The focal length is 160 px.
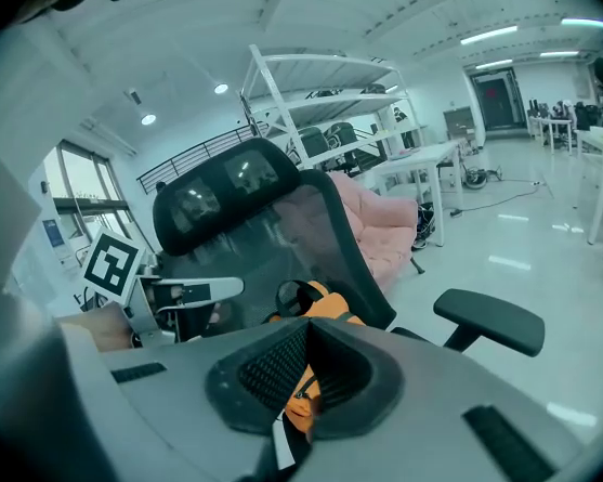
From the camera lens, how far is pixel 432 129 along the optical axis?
3.522 meters

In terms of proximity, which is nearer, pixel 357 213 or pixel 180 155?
pixel 357 213

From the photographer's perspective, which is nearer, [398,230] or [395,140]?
[398,230]

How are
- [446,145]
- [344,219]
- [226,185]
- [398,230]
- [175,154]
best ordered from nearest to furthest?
[226,185] → [344,219] → [398,230] → [446,145] → [175,154]

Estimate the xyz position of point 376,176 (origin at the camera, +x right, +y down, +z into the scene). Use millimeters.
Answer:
(690, -604, 1365)

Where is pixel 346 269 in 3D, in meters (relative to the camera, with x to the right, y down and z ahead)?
(0.121, 0.076, 0.424)

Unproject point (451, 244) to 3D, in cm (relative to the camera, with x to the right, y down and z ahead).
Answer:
(129.2, 3.6, 109.4)

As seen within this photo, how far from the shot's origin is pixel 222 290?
0.196 meters

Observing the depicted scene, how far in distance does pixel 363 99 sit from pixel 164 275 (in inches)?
74.62

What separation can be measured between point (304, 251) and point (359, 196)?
88.6cm

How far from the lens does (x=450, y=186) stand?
1.875 m

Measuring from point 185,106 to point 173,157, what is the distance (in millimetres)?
2041

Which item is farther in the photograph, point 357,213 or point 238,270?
point 357,213

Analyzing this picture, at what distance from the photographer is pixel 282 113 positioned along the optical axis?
0.922 metres

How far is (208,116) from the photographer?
5.255m

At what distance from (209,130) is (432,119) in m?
8.120

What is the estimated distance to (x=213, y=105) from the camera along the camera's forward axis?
16.879ft

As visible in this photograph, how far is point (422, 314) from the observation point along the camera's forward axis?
79.5 cm

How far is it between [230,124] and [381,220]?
7690 mm

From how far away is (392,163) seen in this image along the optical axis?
124.1 centimetres

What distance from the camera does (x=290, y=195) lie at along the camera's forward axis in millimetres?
421

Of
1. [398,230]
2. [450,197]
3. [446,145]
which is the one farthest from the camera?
[450,197]

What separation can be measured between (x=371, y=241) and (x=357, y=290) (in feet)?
2.197
